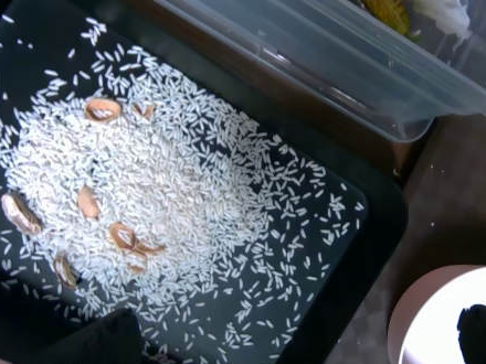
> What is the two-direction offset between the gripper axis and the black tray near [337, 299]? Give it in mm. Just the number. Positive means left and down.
(-27, 91)
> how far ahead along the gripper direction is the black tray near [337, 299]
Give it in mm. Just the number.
113
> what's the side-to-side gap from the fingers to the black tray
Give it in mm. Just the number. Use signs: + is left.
-27
